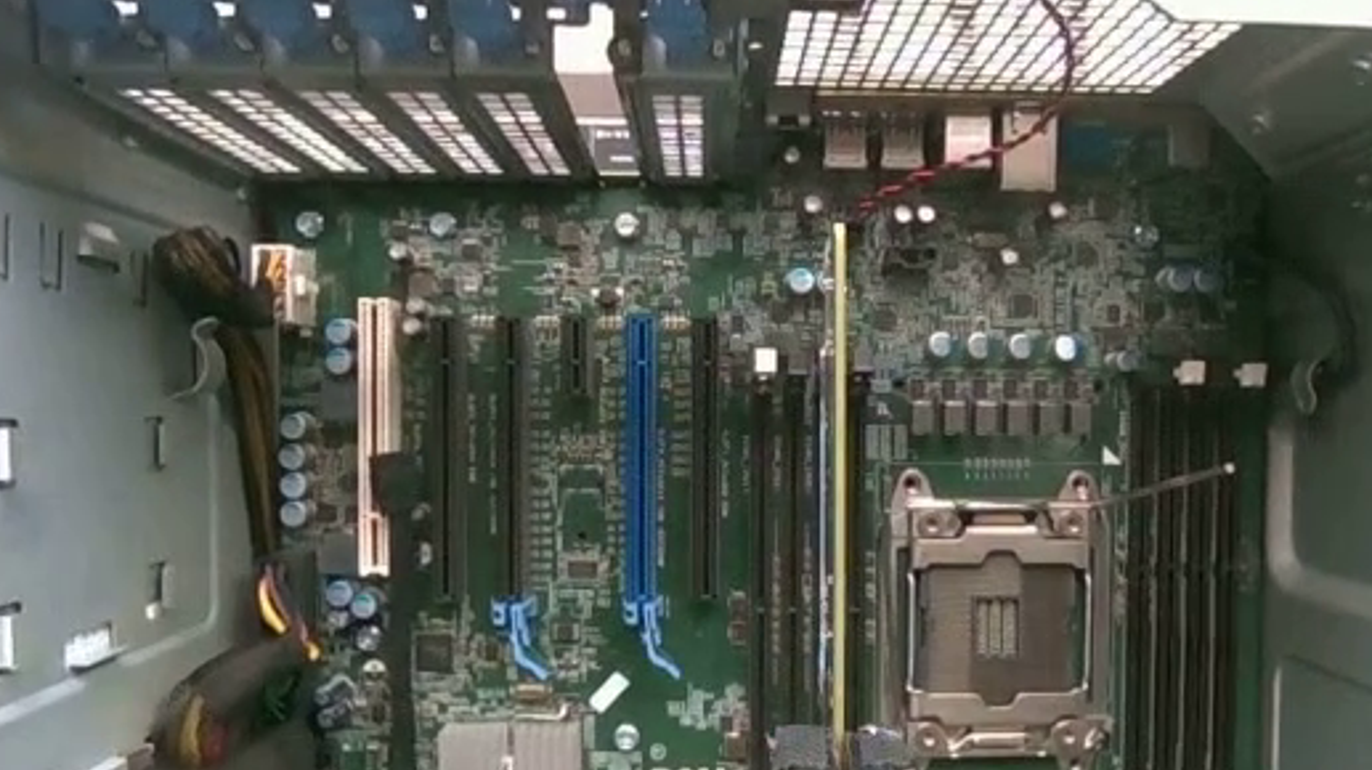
**Question:** Is the breadth of the processor socket @ (996,585) smaller than 10 cm? Yes or no?
**Answer:** yes

**Question:** Measure the straight-line distance from the motherboard @ (778,458) to the processor socket @ (996,585). Use centimetres. Tell me briefly.
**Answer:** Close to 8.3 cm.

